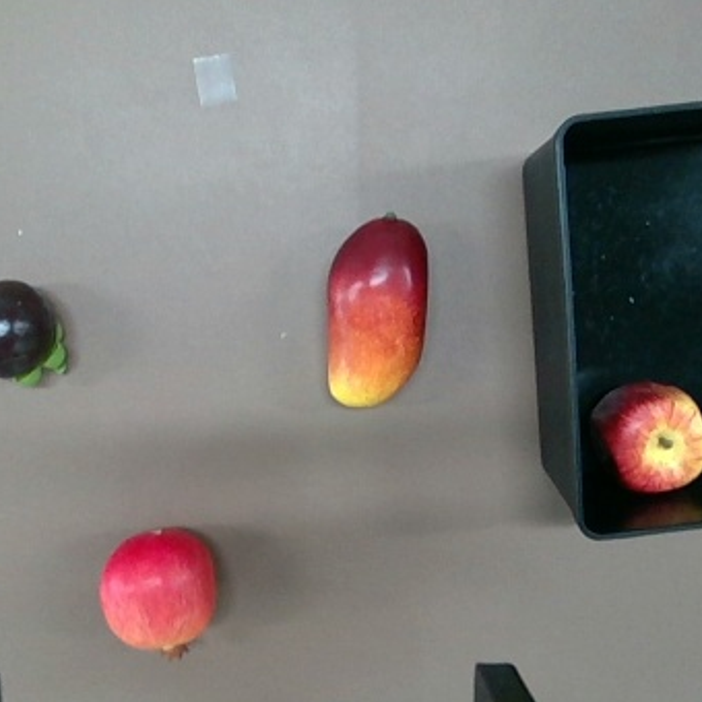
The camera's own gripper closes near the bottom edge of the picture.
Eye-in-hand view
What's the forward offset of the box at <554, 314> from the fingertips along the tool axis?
~32.1 cm
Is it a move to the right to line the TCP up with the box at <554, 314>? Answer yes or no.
Yes
